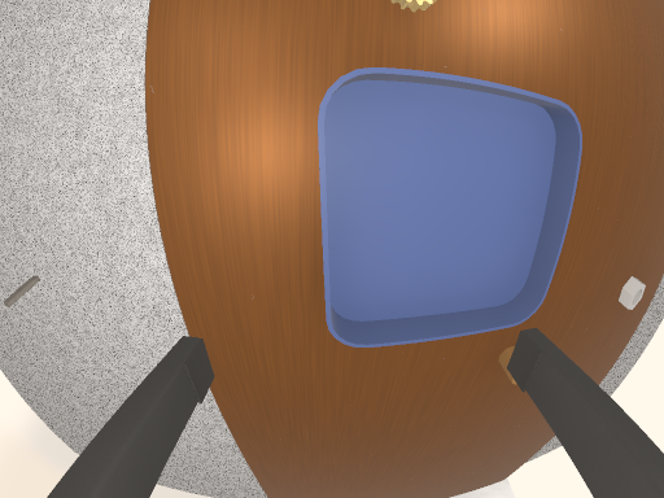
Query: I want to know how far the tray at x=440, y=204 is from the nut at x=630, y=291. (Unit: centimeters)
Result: 27.1cm
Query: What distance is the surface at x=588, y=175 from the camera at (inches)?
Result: 5.5in
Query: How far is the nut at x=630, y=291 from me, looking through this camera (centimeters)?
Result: 18.0cm
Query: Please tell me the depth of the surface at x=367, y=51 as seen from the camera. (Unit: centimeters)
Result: 11.0cm
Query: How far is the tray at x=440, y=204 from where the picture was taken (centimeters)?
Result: 14.2cm
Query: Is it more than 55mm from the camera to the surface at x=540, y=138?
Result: Yep
